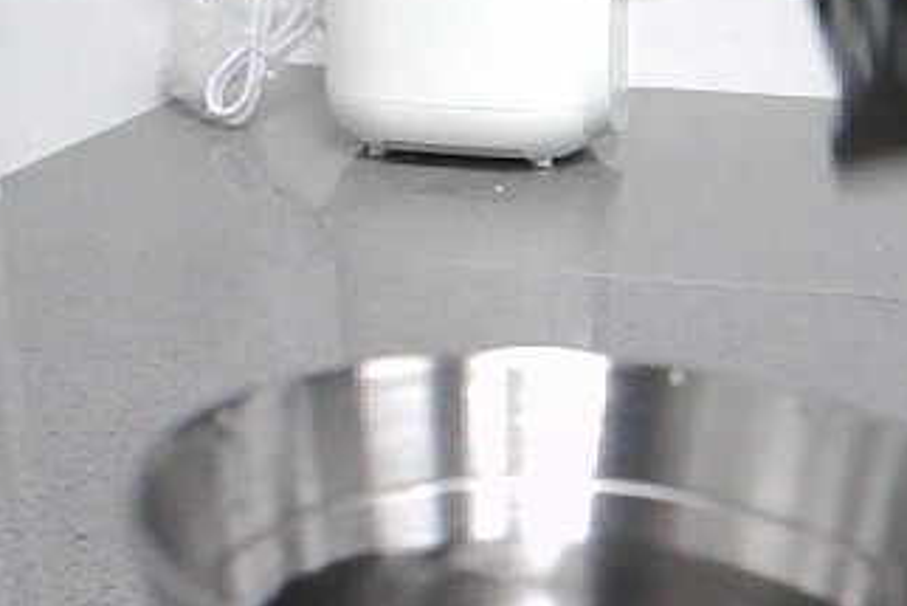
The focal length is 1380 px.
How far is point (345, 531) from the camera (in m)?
0.145
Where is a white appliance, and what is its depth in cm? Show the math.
Pixel: (471, 43)
Endpoints: (324, 19), (624, 44)
Span in pixels = sqrt((624 - 324)**2 + (44 - 19)**2) = 301 px
Actual span ~ 20.3 cm
Depth = focal length * actual span / span in pixels = 1380 * 20.3 / 301 = 93.1 cm
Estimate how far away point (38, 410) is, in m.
0.550
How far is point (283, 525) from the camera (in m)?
0.147
